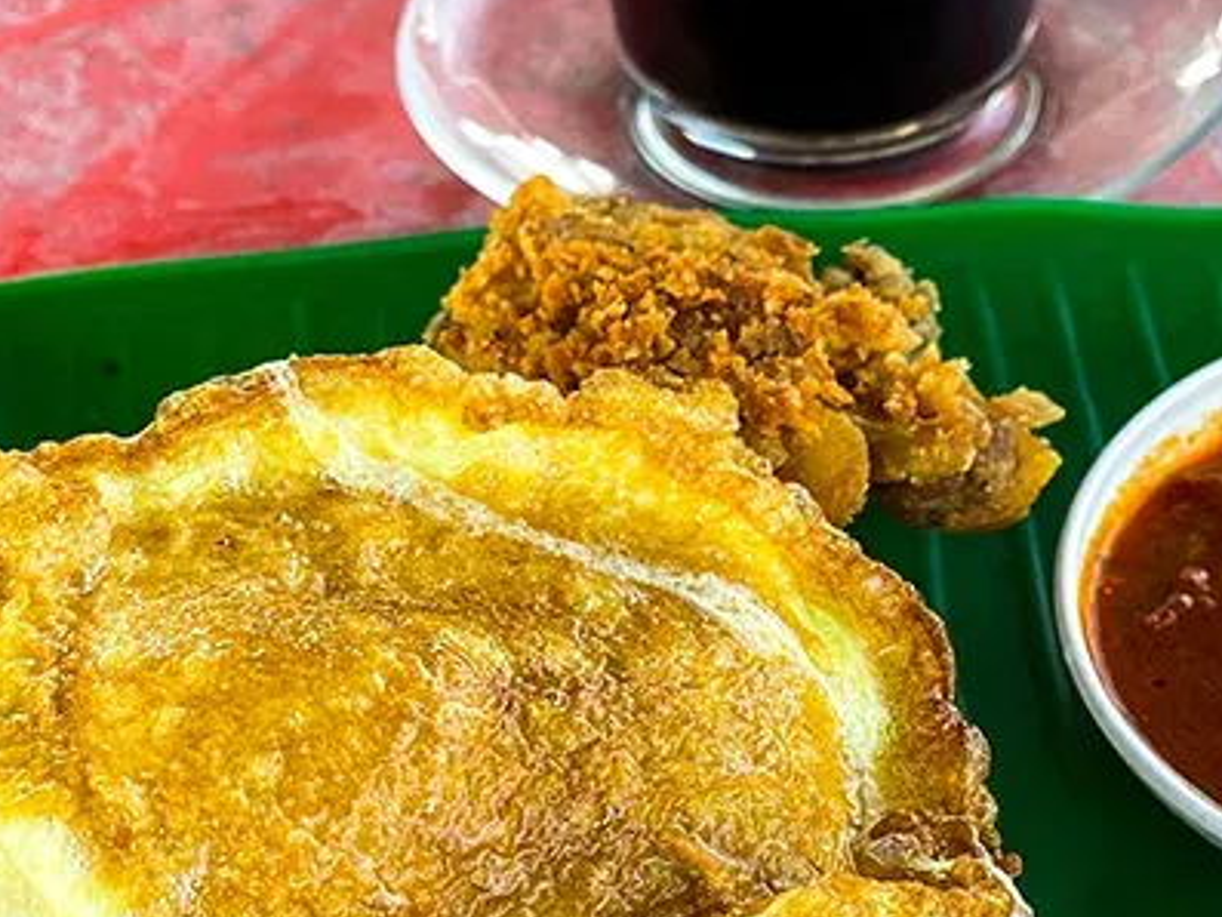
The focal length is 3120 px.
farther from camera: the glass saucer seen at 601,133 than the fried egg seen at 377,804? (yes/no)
yes

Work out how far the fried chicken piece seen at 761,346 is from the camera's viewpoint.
The fried chicken piece seen at 761,346 sits about 37.2cm away.

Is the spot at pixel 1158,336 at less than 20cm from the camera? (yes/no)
no

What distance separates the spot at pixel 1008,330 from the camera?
Somewhere near 40.9cm.

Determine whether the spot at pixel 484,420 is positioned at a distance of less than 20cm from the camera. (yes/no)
no

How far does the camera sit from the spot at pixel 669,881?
Roughly 31.9cm.

